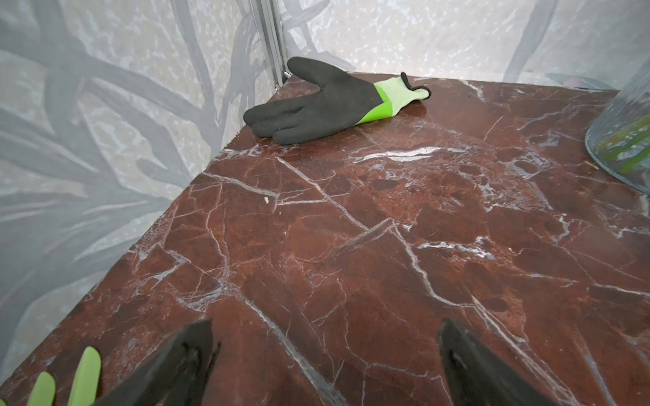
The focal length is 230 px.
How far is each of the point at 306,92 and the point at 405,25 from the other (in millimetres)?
178

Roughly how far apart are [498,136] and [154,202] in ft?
1.39

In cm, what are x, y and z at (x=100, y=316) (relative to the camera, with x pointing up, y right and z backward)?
(-8.4, -17.4, -17.7)

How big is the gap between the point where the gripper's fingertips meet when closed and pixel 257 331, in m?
0.09

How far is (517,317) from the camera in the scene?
151mm

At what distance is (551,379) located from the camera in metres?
0.13

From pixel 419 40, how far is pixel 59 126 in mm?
449

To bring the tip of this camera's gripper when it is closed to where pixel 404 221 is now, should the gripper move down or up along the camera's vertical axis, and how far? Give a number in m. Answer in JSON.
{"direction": "up", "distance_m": 0.034}

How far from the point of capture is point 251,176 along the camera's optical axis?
0.26m

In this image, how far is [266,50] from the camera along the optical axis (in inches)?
16.29

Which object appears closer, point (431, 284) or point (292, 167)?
point (431, 284)

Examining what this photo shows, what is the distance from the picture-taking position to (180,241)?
213 millimetres

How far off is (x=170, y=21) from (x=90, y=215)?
0.721ft

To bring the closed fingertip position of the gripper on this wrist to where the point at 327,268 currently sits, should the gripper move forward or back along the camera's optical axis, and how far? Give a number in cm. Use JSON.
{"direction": "forward", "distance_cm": 8.9}

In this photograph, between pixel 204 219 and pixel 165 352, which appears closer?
pixel 165 352

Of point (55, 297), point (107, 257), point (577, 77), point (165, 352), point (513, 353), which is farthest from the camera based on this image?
point (577, 77)

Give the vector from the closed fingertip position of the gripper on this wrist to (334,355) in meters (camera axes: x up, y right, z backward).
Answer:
(-0.043, 0.007, -0.052)

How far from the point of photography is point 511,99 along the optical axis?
306mm

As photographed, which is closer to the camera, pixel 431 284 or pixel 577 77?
pixel 431 284

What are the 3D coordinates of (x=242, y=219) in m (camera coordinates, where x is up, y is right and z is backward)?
(-0.016, -0.080, -0.222)

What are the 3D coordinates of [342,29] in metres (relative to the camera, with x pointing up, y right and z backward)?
(0.272, 0.031, -0.383)

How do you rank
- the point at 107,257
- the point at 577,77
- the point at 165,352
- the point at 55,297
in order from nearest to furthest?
1. the point at 165,352
2. the point at 55,297
3. the point at 107,257
4. the point at 577,77

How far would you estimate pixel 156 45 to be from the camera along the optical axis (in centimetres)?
25.6

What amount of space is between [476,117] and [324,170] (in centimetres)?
20.7

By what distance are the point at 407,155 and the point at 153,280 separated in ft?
0.89

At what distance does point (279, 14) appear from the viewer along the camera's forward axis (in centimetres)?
39.6

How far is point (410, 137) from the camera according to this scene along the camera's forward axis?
0.903ft
